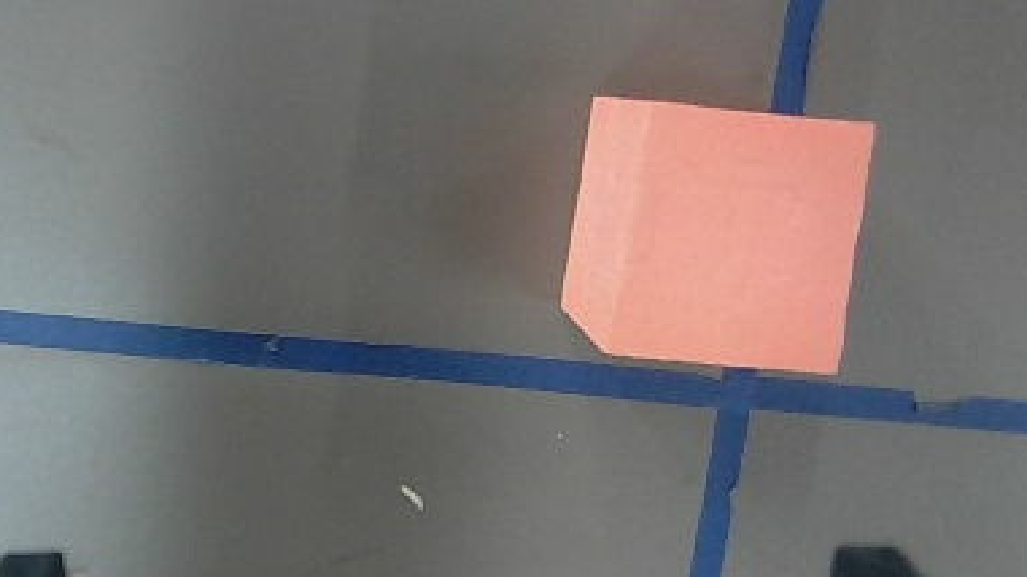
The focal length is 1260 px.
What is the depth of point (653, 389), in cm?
37.6
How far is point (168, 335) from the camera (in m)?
0.367
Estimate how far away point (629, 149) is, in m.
0.317
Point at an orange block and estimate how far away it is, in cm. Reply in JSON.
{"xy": [718, 214], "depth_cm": 30.6}
